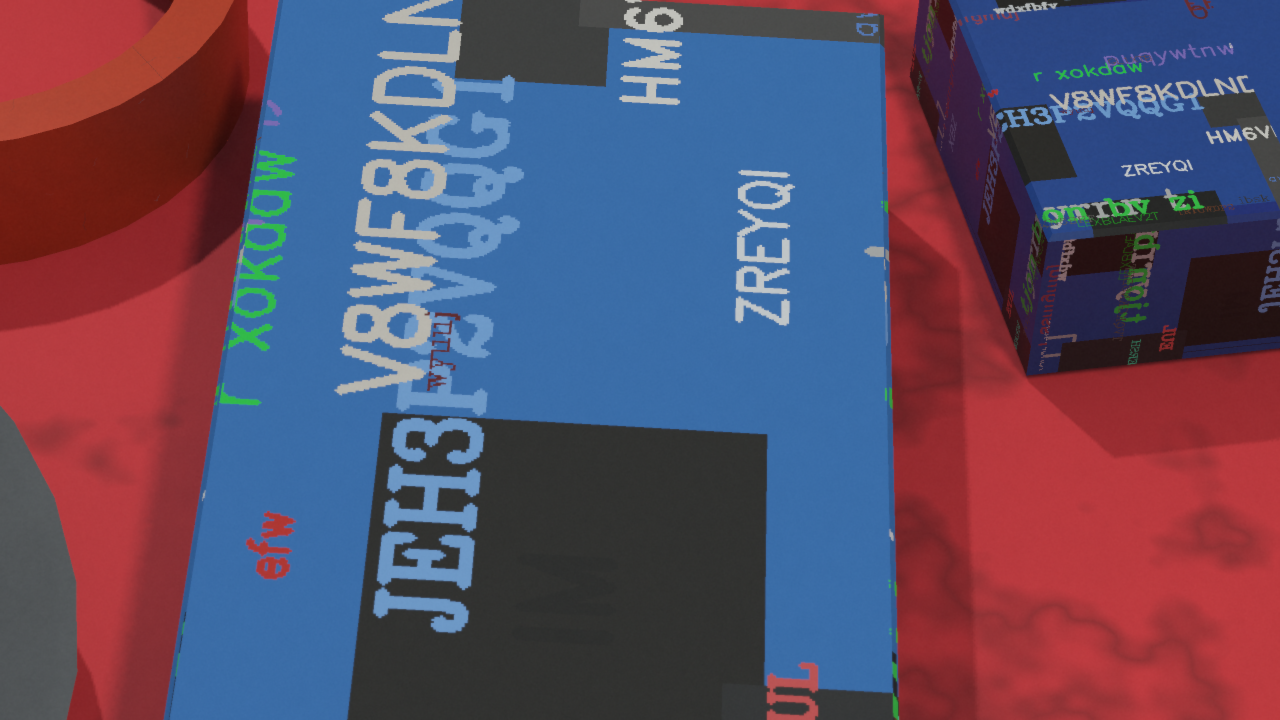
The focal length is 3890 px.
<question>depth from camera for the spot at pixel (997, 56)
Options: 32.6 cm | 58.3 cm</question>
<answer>58.3 cm</answer>
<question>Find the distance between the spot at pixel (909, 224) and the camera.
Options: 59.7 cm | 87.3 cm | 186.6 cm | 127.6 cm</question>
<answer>59.7 cm</answer>
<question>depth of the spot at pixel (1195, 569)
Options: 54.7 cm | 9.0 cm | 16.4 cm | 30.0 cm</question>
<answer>54.7 cm</answer>
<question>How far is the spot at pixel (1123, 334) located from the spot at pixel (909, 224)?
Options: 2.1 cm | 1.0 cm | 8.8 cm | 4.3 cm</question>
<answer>4.3 cm</answer>
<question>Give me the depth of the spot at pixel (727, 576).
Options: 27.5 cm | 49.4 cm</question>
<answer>49.4 cm</answer>
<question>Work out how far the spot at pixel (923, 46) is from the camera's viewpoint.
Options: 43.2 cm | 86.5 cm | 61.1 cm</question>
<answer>61.1 cm</answer>
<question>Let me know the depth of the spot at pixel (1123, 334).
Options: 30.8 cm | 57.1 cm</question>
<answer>57.1 cm</answer>
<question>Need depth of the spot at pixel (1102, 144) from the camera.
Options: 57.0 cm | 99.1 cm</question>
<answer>57.0 cm</answer>
